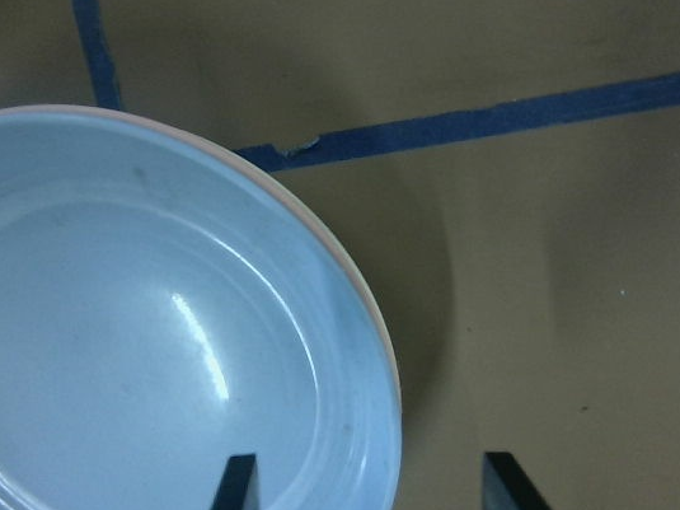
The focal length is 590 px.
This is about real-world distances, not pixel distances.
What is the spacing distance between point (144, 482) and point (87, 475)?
24 mm

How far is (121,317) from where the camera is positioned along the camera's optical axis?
206 millimetres

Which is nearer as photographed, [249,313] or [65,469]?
[249,313]

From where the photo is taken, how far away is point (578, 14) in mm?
181

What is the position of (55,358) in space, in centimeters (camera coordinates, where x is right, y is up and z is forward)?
(-10.6, -3.8, 21.6)

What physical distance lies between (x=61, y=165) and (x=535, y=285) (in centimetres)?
16.1

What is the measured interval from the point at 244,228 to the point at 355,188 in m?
0.043

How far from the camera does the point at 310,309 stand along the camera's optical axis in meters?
0.188

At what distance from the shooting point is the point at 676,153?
18.9cm

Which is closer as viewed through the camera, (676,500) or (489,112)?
(489,112)

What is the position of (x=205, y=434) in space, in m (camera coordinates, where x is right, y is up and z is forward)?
(-0.050, -0.067, 0.217)

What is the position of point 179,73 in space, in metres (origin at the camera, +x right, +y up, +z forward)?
(-0.054, 0.061, 0.197)

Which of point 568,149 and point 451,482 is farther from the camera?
point 451,482

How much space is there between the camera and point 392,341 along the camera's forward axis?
0.709 feet

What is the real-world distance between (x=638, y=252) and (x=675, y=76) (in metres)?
0.056

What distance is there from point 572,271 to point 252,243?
4.31 inches

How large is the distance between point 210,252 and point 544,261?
0.371 ft

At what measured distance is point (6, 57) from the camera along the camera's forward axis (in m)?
0.201

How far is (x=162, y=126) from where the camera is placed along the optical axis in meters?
0.196

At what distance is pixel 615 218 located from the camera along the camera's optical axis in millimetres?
197

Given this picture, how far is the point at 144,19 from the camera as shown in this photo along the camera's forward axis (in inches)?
7.63
